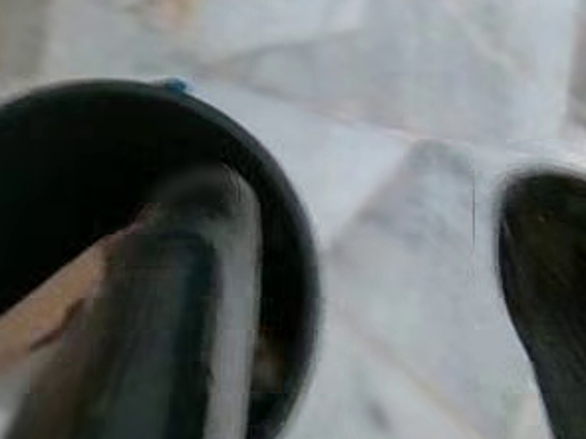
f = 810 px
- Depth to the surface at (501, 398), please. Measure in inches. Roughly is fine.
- 29in.
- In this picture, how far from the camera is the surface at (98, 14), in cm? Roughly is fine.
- 89cm.
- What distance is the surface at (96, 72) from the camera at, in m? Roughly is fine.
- 0.87m.
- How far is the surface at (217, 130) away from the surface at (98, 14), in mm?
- 422mm.
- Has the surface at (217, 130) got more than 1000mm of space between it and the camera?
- No.
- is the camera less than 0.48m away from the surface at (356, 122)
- No.
